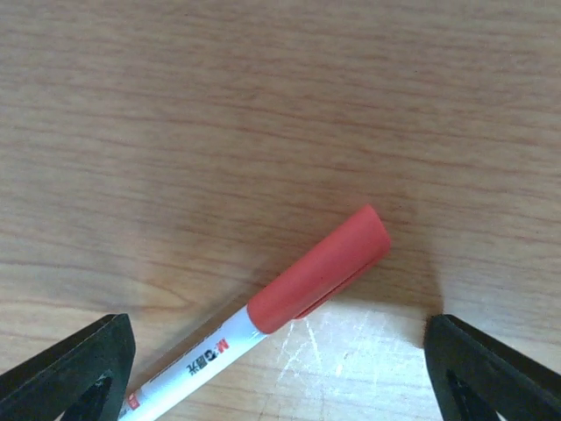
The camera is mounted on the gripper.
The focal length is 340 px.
Q1. Taking depth into account, what's the distance between the spot at pixel (304, 110) and the spot at pixel (493, 23)?
A1. About 0.045 meters, straight-line.

Q2. Is the spot at pixel (413, 382) located more distant from the camera compared to the spot at pixel (493, 23)? True or false?
A2. true

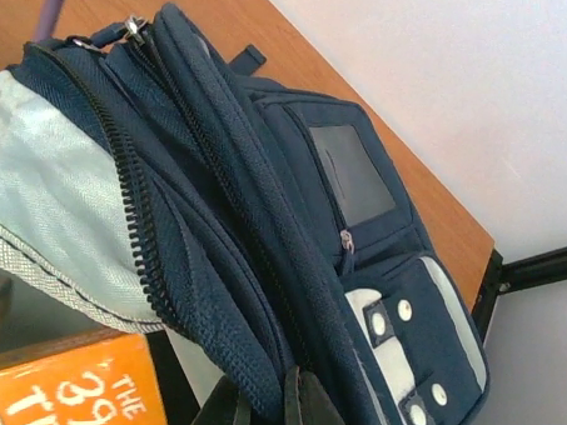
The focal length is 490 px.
Q3. Taking depth into account, what's the distance between the spot at pixel (547, 93) and the spot at pixel (259, 368)?
A3. About 0.532 meters, straight-line.

Q4. Is the spot at pixel (488, 199) located more distant from the camera compared to the spot at pixel (68, 228)? True or false?
A4. true

